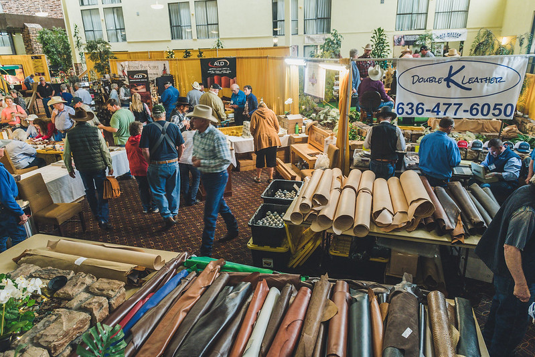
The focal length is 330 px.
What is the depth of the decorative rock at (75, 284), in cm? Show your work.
Edges: (62, 299), (90, 274)
Physical size ≈ 27.2 cm
Size in pixels = √((90 − 62)² + (299 − 274)²) = 38 px
Distance = focal length × physical size / size in pixels = 330 × 27.2 / 38 = 236.2 cm
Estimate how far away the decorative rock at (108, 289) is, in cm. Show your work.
Edges: (88, 290), (124, 283)
Physical size ≈ 26.0 cm
Size in pixels = √((124 − 88)² + (290 − 283)²) = 37 px
Distance = focal length × physical size / size in pixels = 330 × 26.0 / 37 = 231.9 cm
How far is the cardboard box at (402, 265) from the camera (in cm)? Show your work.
Edges: (387, 265), (416, 270)
Physical size ≈ 32.0 cm
Size in pixels = √((416 − 387)² + (270 − 265)²) = 29 px
Distance = focal length × physical size / size in pixels = 330 × 32.0 / 29 = 364.1 cm
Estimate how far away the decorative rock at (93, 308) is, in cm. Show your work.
Edges: (86, 312), (105, 297)
Physical size ≈ 15.7 cm
Size in pixels = √((105 − 86)² + (312 − 297)²) = 24 px
Distance = focal length × physical size / size in pixels = 330 × 15.7 / 24 = 215.9 cm
